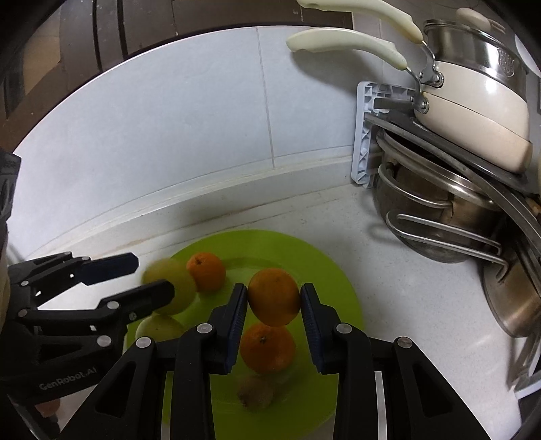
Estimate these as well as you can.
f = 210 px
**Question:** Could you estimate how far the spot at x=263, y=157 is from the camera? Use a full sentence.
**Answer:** The spot at x=263, y=157 lies at roughly 0.272 m from the camera.

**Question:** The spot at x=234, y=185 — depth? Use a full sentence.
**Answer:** From the viewpoint of this photo, the spot at x=234, y=185 is 0.271 m away.

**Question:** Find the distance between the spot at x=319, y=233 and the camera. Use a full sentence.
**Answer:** The camera sees the spot at x=319, y=233 at a depth of 0.254 m.

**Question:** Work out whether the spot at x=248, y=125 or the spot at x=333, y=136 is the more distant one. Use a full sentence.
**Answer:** In terms of distance to the camera, between the spot at x=248, y=125 and the spot at x=333, y=136 the larger belongs to the spot at x=333, y=136.

